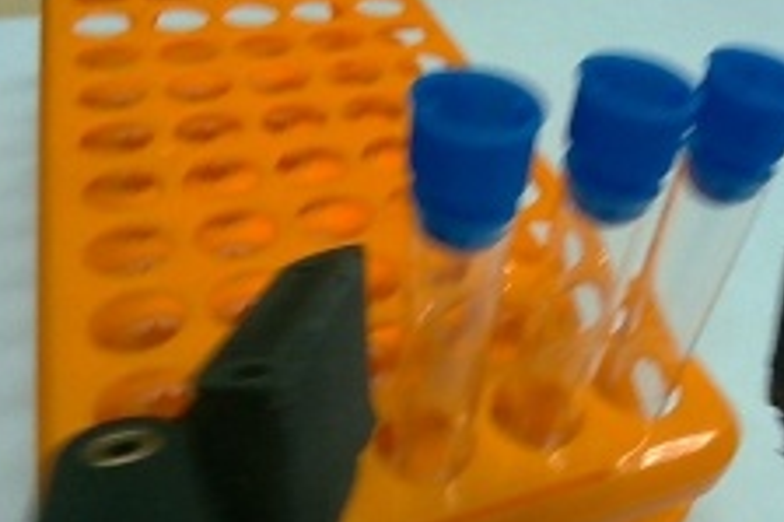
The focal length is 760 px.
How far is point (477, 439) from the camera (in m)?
0.140
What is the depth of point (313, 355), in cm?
7.8
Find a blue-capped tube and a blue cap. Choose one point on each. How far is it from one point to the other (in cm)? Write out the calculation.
Blue-capped tube: at (757, 92), depth ≈ 10.8 cm
Blue cap: at (474, 113), depth ≈ 9.1 cm
Difference in the image plane ≈ 4.0 cm
Depth difference = 10.8 − 9.1 = 1.7 cm
Straight-line distance = √(difference in the image plane² + depth difference²) = √(4.0² + 1.7²) = 4.3 cm
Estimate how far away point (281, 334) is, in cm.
7.9
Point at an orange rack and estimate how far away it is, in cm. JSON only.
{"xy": [229, 75], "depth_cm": 22.5}
